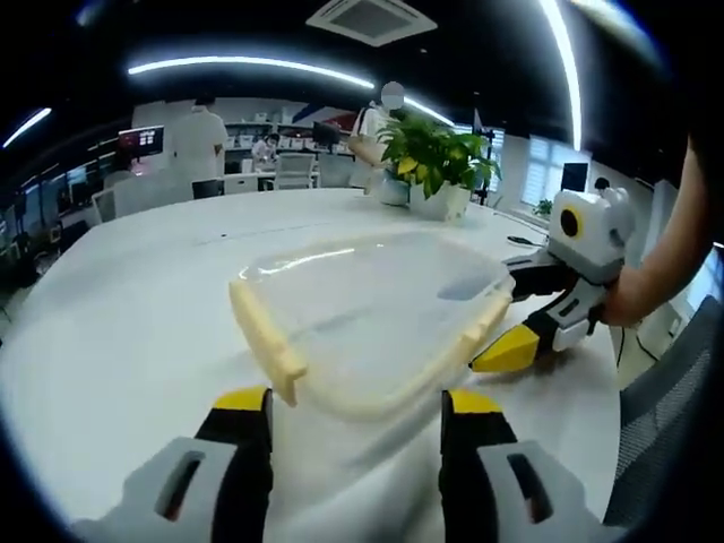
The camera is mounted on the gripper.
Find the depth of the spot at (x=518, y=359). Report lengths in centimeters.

12.5 cm

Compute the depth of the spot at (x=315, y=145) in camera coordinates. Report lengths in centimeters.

481.6 cm

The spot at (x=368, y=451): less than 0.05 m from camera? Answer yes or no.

No

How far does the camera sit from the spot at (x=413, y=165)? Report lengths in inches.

22.2 in

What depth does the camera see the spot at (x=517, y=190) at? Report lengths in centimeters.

417.6 cm

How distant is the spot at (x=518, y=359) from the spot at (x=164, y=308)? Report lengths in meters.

0.305 m

